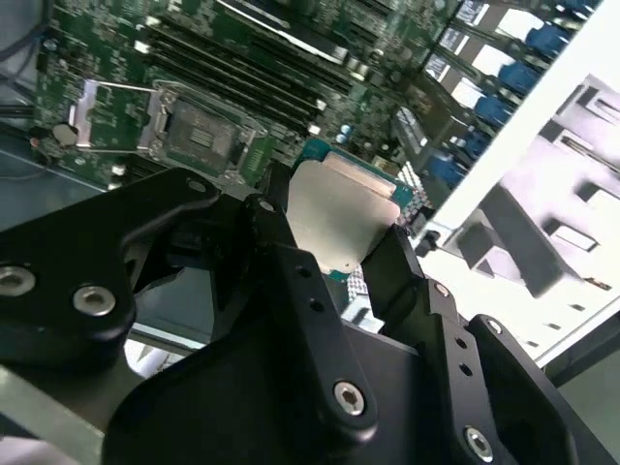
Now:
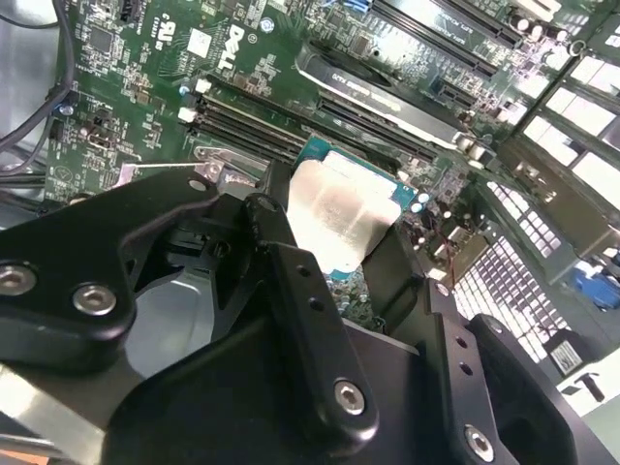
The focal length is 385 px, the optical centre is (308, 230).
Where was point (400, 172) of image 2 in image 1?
[319, 101]
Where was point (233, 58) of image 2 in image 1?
[180, 3]
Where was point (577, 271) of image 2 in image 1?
[433, 158]
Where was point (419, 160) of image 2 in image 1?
[341, 95]
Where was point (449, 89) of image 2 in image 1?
[354, 28]
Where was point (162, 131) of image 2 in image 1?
[126, 66]
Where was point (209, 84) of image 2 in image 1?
[159, 21]
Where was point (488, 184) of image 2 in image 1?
[398, 115]
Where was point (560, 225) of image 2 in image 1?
[428, 128]
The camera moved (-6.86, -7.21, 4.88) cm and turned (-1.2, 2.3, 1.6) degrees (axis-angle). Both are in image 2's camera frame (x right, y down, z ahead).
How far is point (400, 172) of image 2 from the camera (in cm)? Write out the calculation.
Match in image 1: (319, 101)
Lens distortion: small
Corrected for the turn = (319, 101) rotated by (1.2, -2.3, -1.6) degrees = (300, 92)
Parallax in x = 300 − 400 = -100 px
Pixels from centre = 300 − 308 = -8 px
Depth = (focal length × move right − pixels from centre × move ahead) / parallax = (385 × (-6.86) − (-8) × 4.88) / (-100) = (-2641.1 − (-39.04)) / (-100) = -2602.06 / (-100) = 26.0 cm
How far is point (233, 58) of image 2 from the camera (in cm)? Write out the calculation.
Match in image 1: (180, 3)
Lens distortion: small
Corrected for the turn = (180, 3) rotated by (1.2, -2.3, -1.6) degrees = (154, -7)
Parallax in x = 154 − 233 = -79 px
Pixels from centre = 154 − 308 = -154 px
Depth = (focal length × move right − pixels from centre × move ahead) / parallax = (385 × (-6.86) − (-154) × 4.88) / (-79) = (-2641.1 − (-751.52)) / (-79) = -1889.58 / (-79) = 23.9 cm
